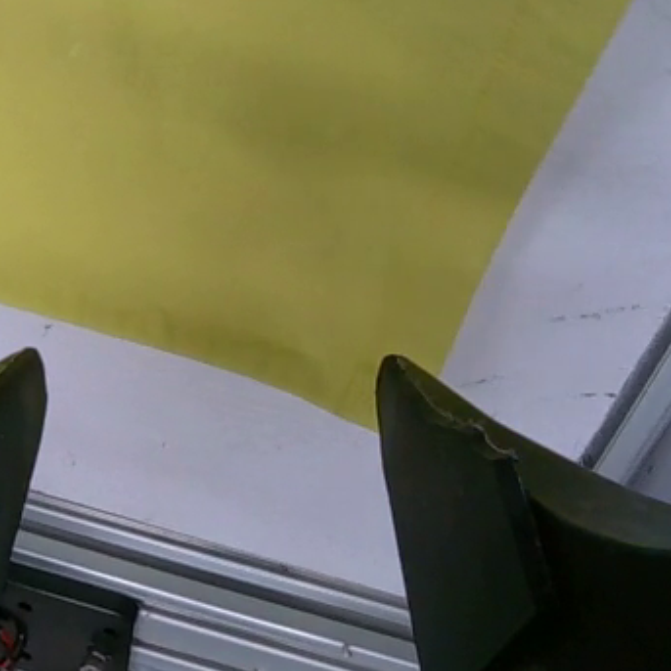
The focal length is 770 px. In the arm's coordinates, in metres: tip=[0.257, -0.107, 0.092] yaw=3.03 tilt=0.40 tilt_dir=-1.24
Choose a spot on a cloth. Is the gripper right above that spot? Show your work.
Cloth: at (198, 81)
Where the gripper would land: (270, 206)
Offset right in the image ~ -0.020 m
Offset up in the image ~ 0.035 m
Image right, in the arm's axes = (cos(yaw), sin(yaw)) = (cos(3.03), sin(3.03)) = (-0.994, 0.111)
Image up, in the arm's axes = (-sin(yaw), cos(yaw)) = (-0.111, -0.994)
Move = offset right * image right + offset up * image up = -0.020 * (-0.994, 0.111) + 0.035 * (-0.111, -0.994) = (0.016, -0.037) m
Goal = tip + move = (0.257, -0.107) + (0.016, -0.037) = (0.273, -0.144) m
Length of the move = sqrt(0.016**2 + (-0.037)**2) = 0.040 m
Lined up (within 0.02 m)? 0.040 >= 0.02, so no
